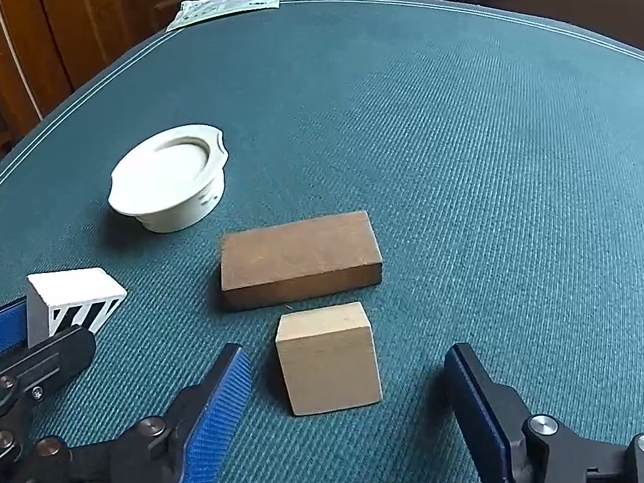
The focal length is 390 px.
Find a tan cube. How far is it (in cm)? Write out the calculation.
Position in the image: (325, 346)
Opposite edges: (281, 367), (374, 351)
Apparent span = sqrt((374 - 281)^2 + (367 - 351)^2) = 94 px
Real span ≈ 2.9 cm
Distance from the camera = focal length * real span / apparent span = 390 * 2.9 / 94 = 12.0 cm
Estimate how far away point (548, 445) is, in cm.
6.6
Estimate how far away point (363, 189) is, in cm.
17.9
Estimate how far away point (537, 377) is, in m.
0.117
